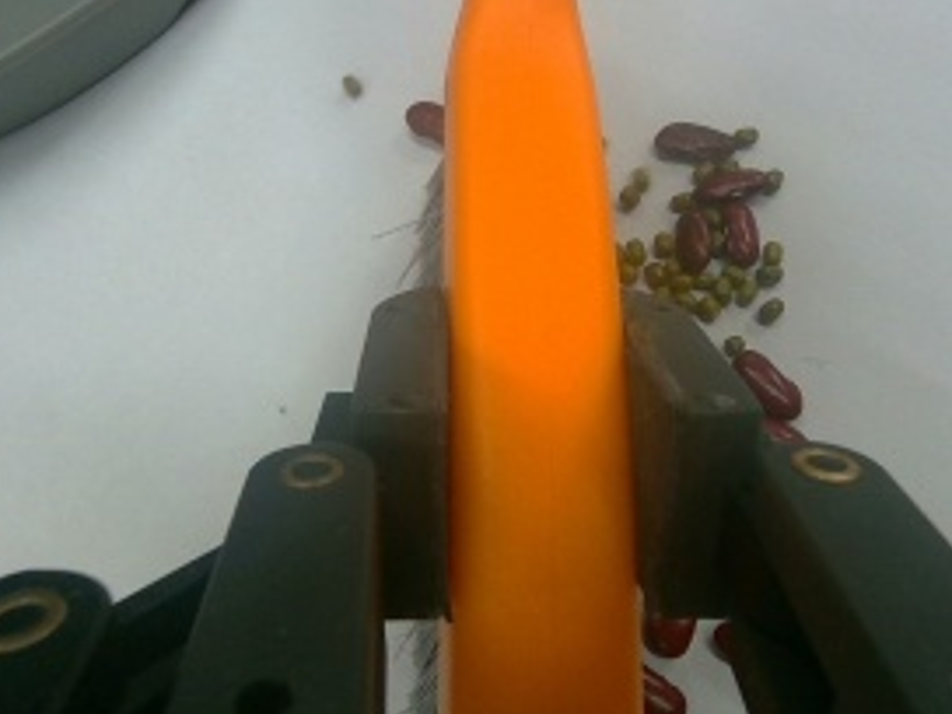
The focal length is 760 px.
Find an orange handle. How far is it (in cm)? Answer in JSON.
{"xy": [537, 698], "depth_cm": 8.1}
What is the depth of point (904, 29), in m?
0.178
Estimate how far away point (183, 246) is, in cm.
18.8
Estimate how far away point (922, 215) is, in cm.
16.0
